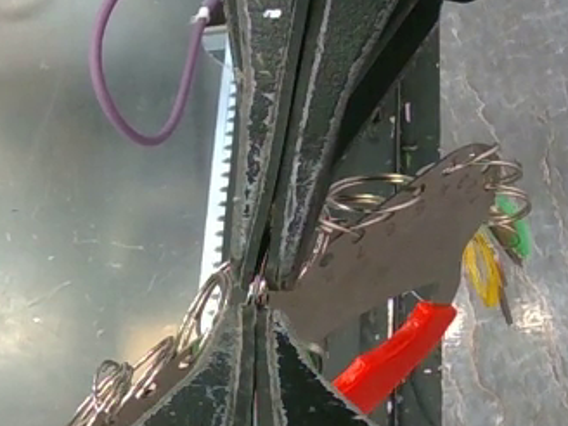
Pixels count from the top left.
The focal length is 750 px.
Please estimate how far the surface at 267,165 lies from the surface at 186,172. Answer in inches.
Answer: 15.9
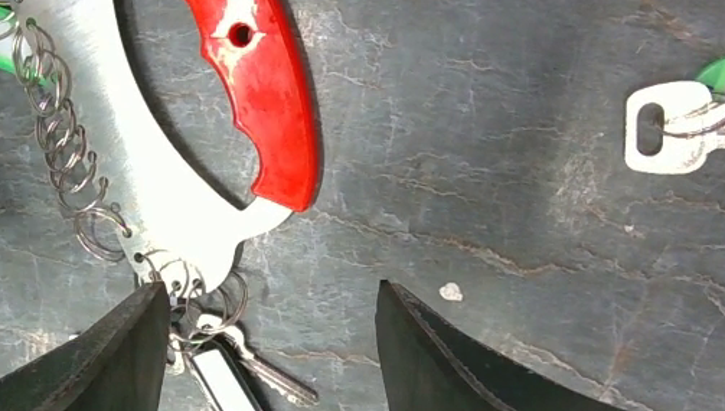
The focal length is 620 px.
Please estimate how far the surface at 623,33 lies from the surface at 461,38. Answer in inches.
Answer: 1.7
